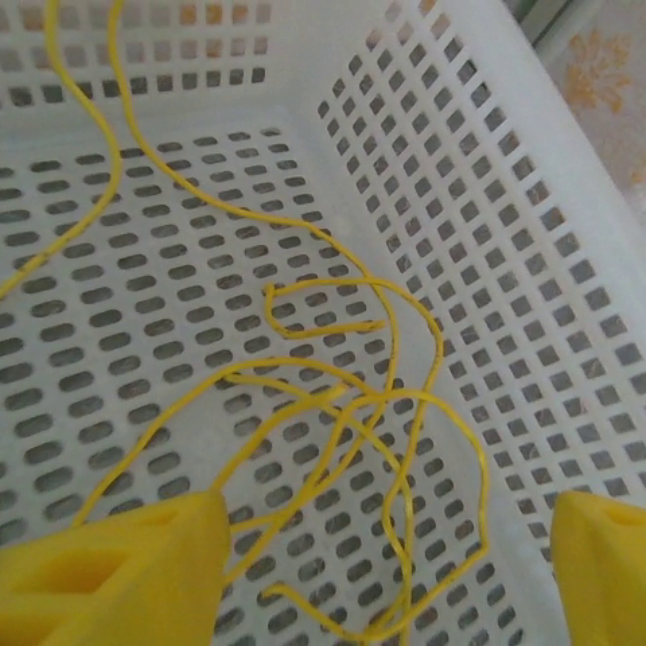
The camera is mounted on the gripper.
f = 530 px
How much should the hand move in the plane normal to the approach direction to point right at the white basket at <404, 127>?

Right 0.5 centimetres, up 4.9 centimetres

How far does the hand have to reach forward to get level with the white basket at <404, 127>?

Approximately 15.9 centimetres

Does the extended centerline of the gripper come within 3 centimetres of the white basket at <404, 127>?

No

